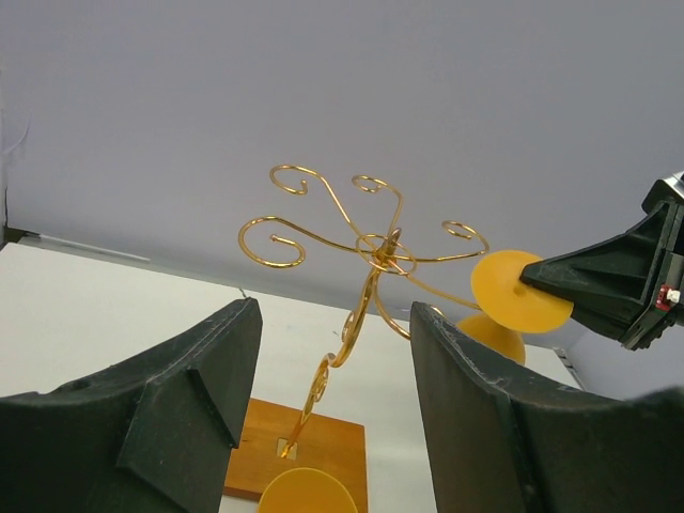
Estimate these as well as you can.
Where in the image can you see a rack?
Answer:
(374,251)
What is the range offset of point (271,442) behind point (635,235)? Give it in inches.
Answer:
Approximately 8.4 inches
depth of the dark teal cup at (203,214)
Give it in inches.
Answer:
I can't find the dark teal cup in this picture.
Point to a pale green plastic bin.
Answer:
The camera can't see the pale green plastic bin from here.
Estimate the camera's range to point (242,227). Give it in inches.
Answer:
Approximately 28.0 inches
